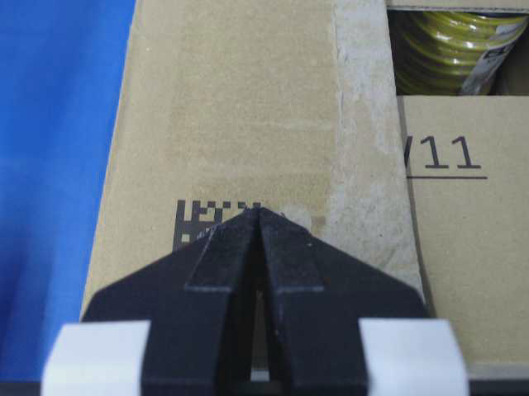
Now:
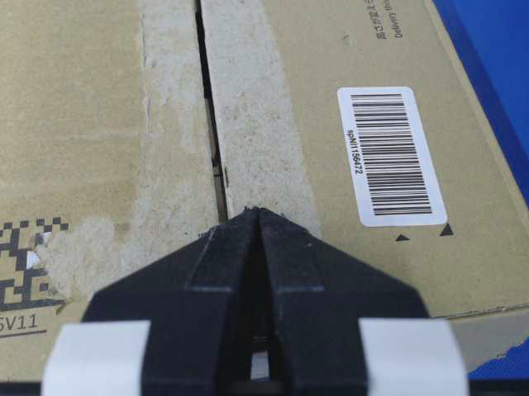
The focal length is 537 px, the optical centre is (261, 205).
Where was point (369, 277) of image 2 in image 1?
on the gripper
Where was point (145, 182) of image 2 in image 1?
[339, 178]
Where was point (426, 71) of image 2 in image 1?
out of view
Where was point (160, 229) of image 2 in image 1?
[356, 227]
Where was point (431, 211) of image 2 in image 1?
out of view
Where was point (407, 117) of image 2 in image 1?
out of view
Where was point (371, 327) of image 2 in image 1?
on the gripper
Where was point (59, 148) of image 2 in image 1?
[257, 134]
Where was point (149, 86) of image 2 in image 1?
[341, 80]
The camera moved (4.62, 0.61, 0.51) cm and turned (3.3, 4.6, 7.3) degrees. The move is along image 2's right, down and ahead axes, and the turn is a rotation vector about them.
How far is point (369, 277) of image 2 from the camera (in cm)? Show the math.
Match in image 1: it moves with the camera, so can't triangulate
Depth by eye: about 10.0 cm
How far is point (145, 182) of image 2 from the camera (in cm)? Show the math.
Match in image 1: (339, 178)
Lens distortion: small
With the camera's turn undone = (339, 178) rotated by (-3.3, -4.6, -7.3) degrees = (293, 202)
Shift in x = 293 - 145 = 148 px
Pixels from centre = 293 - 261 = 32 px
Depth = (focal length * move right - pixels from centre * move ahead) / shift = (537 * 4.62 - 32 * 0.51) / 148 = (2480.94 - 16.32) / 148 = 2464.62 / 148 = 16.7 cm
